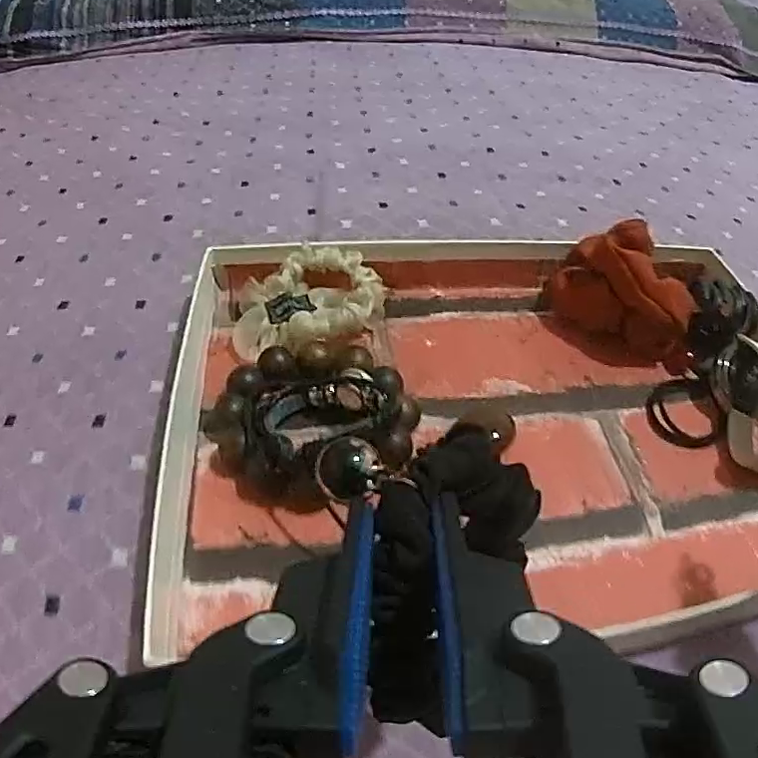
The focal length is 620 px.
Q1. Would a 3.4 centimeters slot accommodate the cream scrunchie at pixel (333,314) widthwise? Answer in JSON.
A1. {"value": false}

Q2. Where along the depth axis is the cream scrunchie at pixel (333,314), counting from the camera? Use centimetres. Answer in JSON.
A2. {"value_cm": 30.8}

Q3. Now find how far the cream scrunchie at pixel (333,314) is from the small dark bead at pixel (277,364). Use centimetres. Answer in JSON.
A3. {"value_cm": 3.8}

Q4. How far off is the small dark bead at pixel (277,364) from whoever took this picture? Use centimetres. Answer in JSON.
A4. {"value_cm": 29.4}

